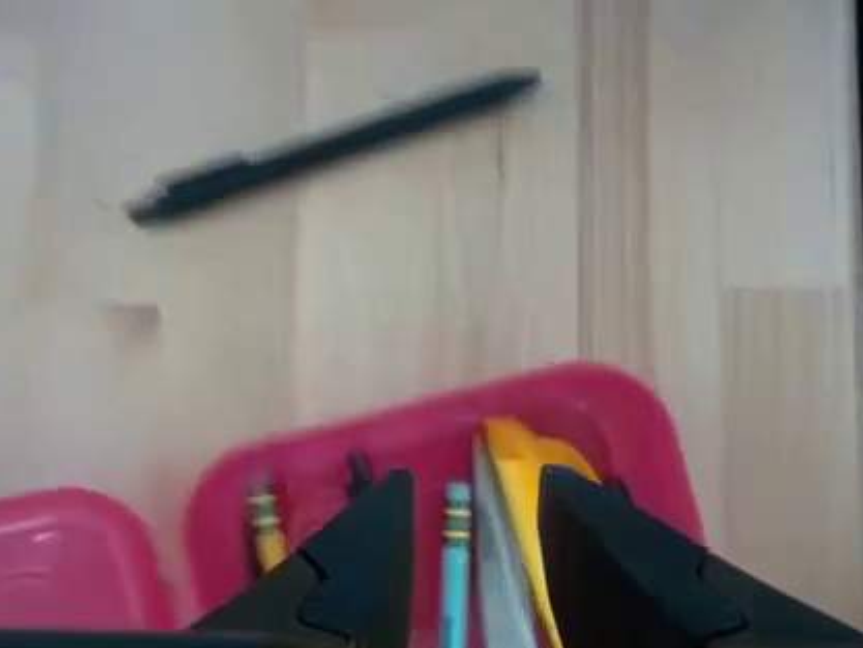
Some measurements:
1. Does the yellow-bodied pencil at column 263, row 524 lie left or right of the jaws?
left
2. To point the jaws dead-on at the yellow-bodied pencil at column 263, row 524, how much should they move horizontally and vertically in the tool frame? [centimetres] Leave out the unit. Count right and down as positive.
(-5.0, 5.5)
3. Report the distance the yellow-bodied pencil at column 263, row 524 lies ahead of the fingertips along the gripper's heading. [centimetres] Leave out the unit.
7.9
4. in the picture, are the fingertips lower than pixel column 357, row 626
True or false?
False
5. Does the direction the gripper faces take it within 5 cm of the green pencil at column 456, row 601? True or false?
False
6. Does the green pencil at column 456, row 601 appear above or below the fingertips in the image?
Below
